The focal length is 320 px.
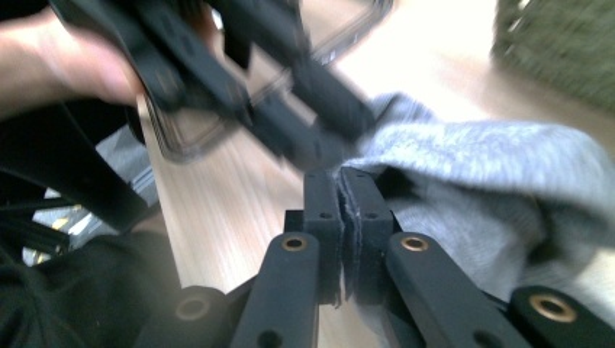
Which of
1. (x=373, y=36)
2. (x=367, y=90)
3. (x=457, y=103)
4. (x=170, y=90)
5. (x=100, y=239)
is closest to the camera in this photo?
(x=170, y=90)

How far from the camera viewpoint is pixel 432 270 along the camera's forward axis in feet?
0.20

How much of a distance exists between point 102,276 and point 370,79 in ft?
0.81

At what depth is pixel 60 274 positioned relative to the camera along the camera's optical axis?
0.24 meters

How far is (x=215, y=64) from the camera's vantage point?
112 mm

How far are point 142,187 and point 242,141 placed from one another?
4.095 feet

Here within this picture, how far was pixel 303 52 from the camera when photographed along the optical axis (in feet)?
0.43

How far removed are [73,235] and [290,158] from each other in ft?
5.01

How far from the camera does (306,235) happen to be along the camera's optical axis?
71 millimetres

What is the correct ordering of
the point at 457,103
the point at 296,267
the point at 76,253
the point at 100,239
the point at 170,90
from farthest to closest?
the point at 100,239
the point at 76,253
the point at 457,103
the point at 170,90
the point at 296,267

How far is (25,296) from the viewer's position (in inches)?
8.63

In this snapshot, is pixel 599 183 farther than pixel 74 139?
No

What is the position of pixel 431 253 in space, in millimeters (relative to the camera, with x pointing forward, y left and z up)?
(66, -26, -17)

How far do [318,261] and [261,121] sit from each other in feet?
0.23

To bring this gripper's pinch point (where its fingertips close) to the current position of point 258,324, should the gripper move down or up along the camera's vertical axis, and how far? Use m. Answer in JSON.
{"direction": "down", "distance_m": 0.017}

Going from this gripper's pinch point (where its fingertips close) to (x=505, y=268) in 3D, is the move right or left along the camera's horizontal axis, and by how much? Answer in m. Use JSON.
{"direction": "right", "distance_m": 0.045}

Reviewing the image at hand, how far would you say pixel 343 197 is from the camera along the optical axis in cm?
9.1

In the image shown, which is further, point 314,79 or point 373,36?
point 373,36

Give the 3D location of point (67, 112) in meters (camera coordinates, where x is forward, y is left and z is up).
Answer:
(0.376, 0.288, 0.073)

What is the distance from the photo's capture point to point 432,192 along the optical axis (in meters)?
0.09

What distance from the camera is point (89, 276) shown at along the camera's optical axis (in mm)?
244

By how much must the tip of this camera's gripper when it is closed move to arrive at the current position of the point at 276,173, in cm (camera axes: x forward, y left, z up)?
(6.9, 2.6, 0.6)

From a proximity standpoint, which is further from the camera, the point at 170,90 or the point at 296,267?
the point at 170,90

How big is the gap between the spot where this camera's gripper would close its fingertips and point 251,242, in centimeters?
7.0

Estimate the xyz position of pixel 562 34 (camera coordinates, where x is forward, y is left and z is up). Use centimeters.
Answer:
(12.2, -10.0, 5.4)

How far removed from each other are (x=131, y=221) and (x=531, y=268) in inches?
19.96

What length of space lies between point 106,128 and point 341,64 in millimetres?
1427
